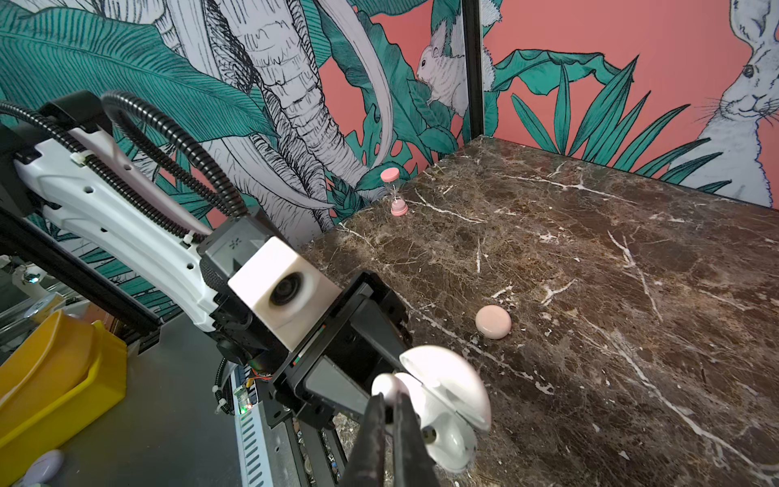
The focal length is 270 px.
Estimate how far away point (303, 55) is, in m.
0.56
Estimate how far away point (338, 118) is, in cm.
65.1
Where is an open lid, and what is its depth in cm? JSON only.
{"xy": [446, 376], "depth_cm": 12.3}
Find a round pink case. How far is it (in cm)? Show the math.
Position in the image: (493, 321)
Opposite edges: (482, 333), (505, 310)
Size in pixels = sqrt((505 - 482)^2 + (333 - 310)^2) = 33 px
Physical size: about 4.9 cm
Distance from the camera = focal length * physical size / size in pixels = 270 * 4.9 / 33 = 40.1 cm
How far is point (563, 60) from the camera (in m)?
0.59
